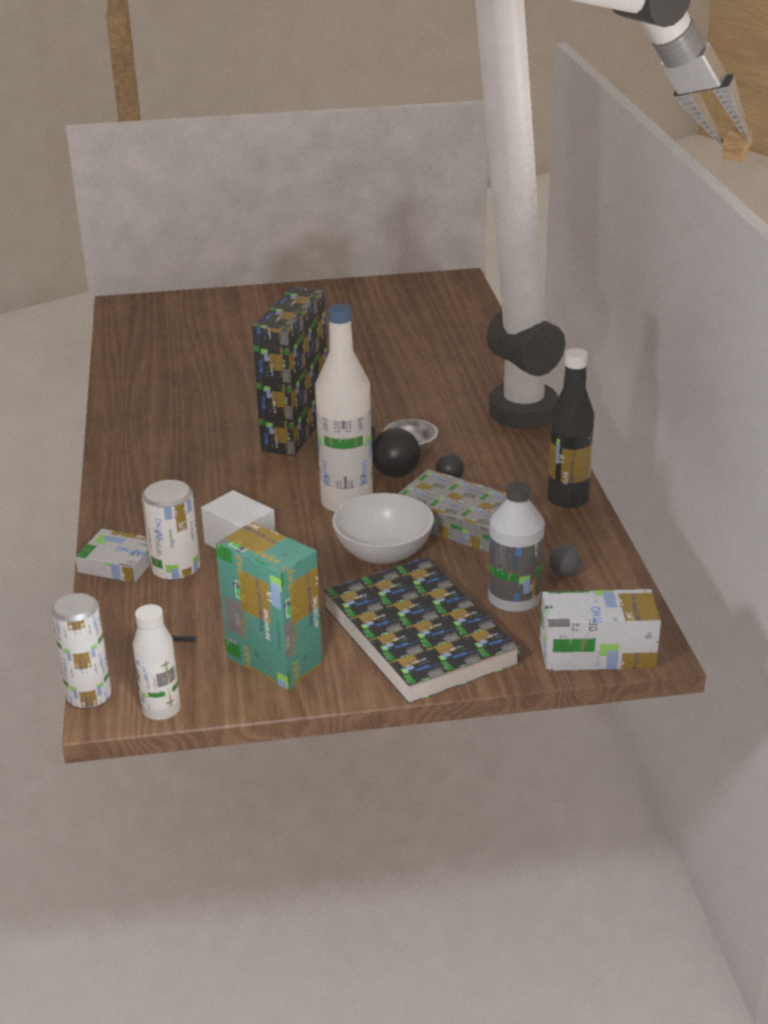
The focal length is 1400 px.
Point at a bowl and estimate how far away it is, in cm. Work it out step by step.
Pixel: (383, 526)
Endpoints: (334, 528), (431, 528)
Size in pixels = 431 - 334 = 97 px
Real size ≈ 13.3 cm
Distance from the camera = focal length · real size / size in pixels = 1400 · 13.3 / 97 = 192.0 cm
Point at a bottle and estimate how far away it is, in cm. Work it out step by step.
Pixel: (516, 551)
Endpoints: (514, 610), (517, 481)
Size in pixels = √((517 - 514)² + (610 - 481)²) = 129 px
Real size ≈ 17.2 cm
Distance from the camera = focal length · real size / size in pixels = 1400 · 17.2 / 129 = 186.7 cm
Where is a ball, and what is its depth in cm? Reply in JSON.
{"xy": [450, 465], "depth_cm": 204.8}
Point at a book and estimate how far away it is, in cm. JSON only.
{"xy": [421, 629], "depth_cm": 171.9}
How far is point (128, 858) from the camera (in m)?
2.34
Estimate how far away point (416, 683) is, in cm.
163.0
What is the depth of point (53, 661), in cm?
280.1
